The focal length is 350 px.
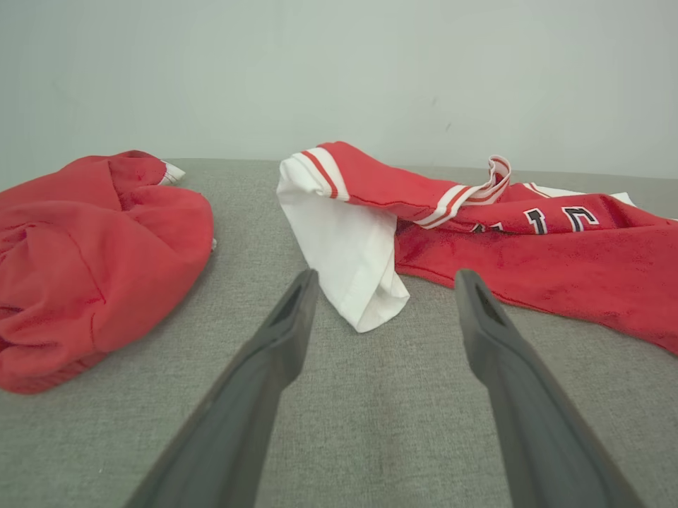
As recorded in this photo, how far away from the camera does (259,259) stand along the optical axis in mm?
263

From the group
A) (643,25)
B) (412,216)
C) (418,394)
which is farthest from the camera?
(643,25)

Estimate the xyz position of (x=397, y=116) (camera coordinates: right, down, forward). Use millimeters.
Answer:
(94, -224, 549)

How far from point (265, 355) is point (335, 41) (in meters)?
0.515

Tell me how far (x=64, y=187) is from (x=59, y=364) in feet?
0.547

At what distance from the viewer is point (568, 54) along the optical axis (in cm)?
48.4

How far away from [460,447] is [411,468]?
1.05 inches

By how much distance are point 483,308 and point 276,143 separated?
0.547 m

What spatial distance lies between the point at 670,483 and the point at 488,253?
16.1 centimetres

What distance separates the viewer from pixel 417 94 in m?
0.527

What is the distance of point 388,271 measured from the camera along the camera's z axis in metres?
0.206

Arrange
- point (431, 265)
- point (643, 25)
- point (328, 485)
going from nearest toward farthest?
point (328, 485)
point (431, 265)
point (643, 25)

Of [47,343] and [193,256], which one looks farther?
[193,256]

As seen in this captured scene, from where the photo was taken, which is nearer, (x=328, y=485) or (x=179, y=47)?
(x=328, y=485)

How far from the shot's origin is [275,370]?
0.079 metres

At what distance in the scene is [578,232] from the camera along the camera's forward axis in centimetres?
23.3

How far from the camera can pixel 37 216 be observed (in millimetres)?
230

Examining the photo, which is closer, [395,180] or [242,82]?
[395,180]

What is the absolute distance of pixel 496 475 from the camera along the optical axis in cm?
15.9

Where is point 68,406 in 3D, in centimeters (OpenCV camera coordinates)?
(-13.6, 7.7, 18.7)

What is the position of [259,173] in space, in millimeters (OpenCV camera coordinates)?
(-84, -85, 377)

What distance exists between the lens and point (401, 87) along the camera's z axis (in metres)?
0.520

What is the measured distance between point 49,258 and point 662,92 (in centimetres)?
83.2
